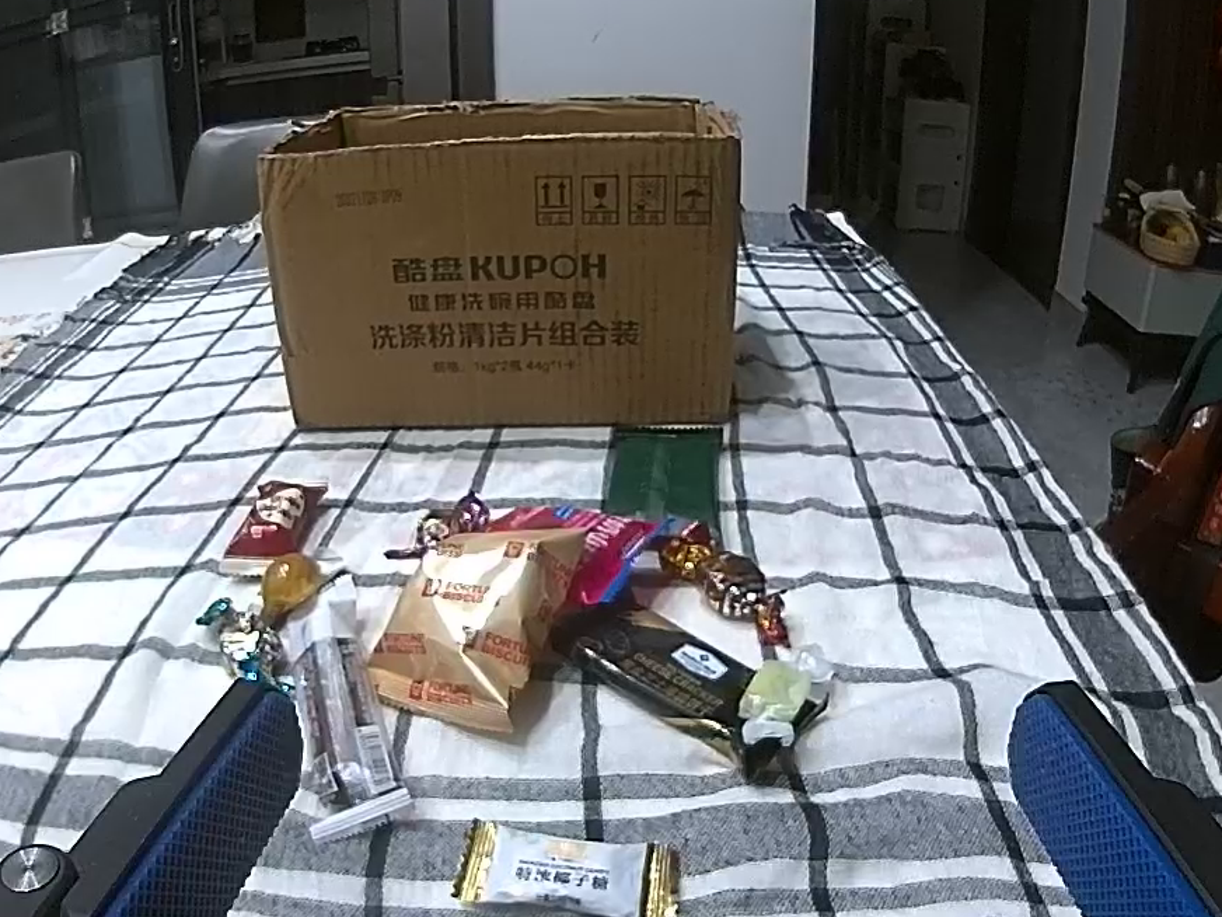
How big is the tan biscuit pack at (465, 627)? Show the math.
Actual size ≈ 6.1 cm
Endpoints: (430, 715), (503, 532)
Size in the image = sqrt((503 - 430)^2 + (715 - 532)^2) = 197 px
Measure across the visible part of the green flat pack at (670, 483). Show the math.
Actual size ≈ 4.8 cm
Endpoints: (605, 482), (720, 485)
Size in the image = sqrt((720 - 605)^2 + (485 - 482)^2) = 115 px
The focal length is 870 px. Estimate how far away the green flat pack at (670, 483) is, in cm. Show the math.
Distance = focal length * actual size / size in the image = 870 * 4.8 / 115 = 36.3 cm
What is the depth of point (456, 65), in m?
1.407
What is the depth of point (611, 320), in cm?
38.5
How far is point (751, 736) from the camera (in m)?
0.223
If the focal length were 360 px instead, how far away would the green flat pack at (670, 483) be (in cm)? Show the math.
Distance = focal length * actual size / size in the image = 360 * 4.8 / 115 = 15.0 cm
